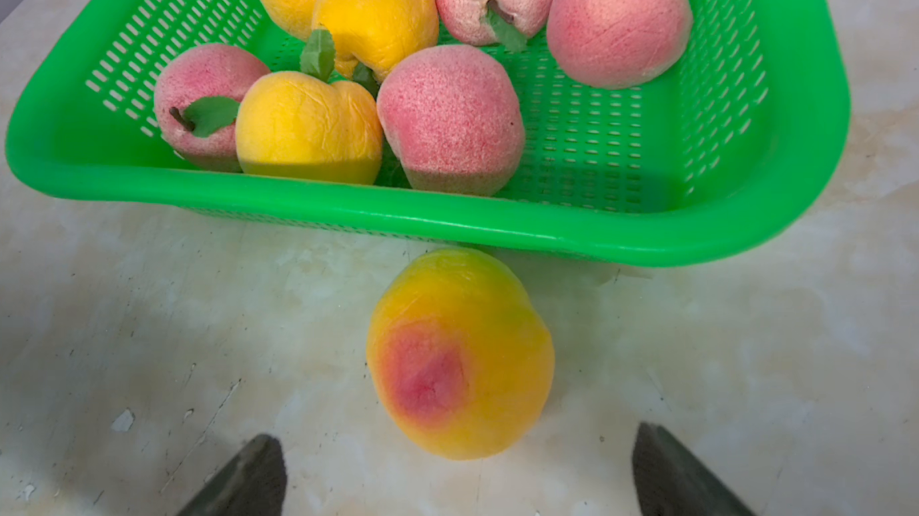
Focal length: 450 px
[request] If the gripper moves 240 mm in the direction it points, is it still short of the green basket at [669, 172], or not?
[reply] no
[request] From the jaws, how far left or right is the green basket? (Unit: mm) A rough figure will do. Digits only. Count right as positive.
[reply] +113
